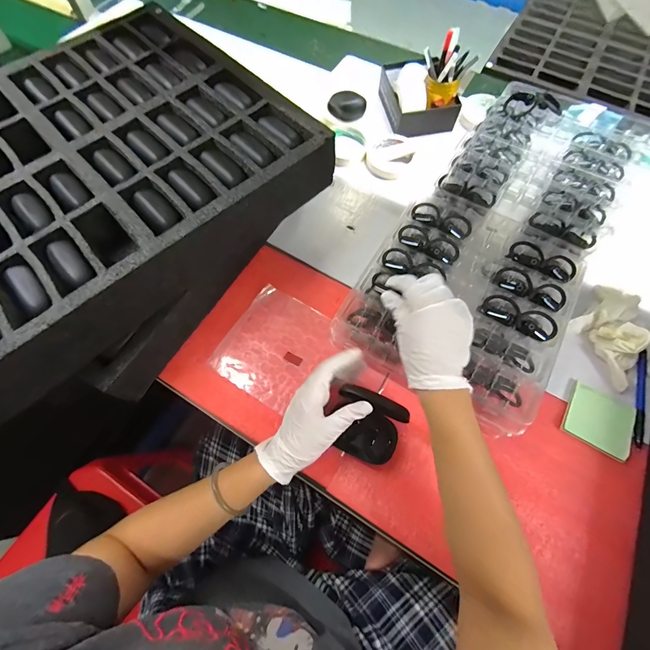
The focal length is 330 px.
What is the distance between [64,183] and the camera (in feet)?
1.32

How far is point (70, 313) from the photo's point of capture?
0.33 metres

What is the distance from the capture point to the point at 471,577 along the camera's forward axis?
0.964ft

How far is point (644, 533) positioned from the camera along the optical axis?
0.37 m

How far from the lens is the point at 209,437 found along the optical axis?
57.8 cm

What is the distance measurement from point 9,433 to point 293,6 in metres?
1.57

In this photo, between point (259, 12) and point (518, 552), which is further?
point (259, 12)

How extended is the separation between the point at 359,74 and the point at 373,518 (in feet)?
2.78

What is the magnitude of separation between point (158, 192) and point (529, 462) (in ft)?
1.87

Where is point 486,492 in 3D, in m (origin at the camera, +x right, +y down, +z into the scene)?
(0.152, 0.158, 0.308)

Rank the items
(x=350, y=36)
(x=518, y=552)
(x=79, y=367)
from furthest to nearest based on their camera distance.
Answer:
1. (x=350, y=36)
2. (x=79, y=367)
3. (x=518, y=552)

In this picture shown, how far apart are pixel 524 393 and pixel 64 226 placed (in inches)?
22.23

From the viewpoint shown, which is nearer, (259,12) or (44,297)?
(44,297)

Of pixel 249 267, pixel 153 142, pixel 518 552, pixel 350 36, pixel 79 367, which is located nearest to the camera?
pixel 518 552

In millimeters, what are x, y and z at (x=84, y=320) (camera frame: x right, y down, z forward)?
(-253, -5, 345)

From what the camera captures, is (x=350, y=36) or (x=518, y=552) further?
(x=350, y=36)

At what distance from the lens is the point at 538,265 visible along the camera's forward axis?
1.428ft

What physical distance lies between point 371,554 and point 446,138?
76.6cm

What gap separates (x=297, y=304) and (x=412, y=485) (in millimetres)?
292

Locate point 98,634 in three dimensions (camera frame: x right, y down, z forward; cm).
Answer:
(-15.8, 21.5, 22.8)

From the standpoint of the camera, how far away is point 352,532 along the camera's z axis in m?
0.56

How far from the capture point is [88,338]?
36.6cm

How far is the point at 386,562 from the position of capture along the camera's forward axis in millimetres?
531
